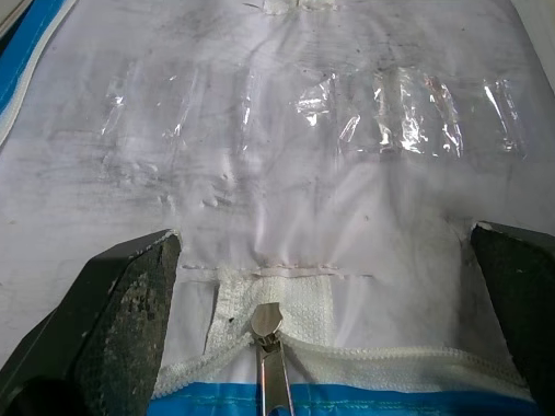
(1) i need the depth for point (x=279, y=373)
(1) 13.0cm
(2) 8.6cm
Solution: (2) 8.6cm
(2) I'd like the distance from the camera to point (x=199, y=400).
(1) 8.5cm
(2) 32.4cm
(3) 16.6cm
Solution: (1) 8.5cm
(3) Quick check: how far is point (x=211, y=80) from point (x=539, y=45)?
(1) 47.1cm
(2) 17.9cm
(3) 29.1cm
(4) 11.0cm
Solution: (4) 11.0cm
(4) Distance from camera to point (x=204, y=354): does it exceed 5cm?
(1) Yes
(2) No
Solution: (1) Yes
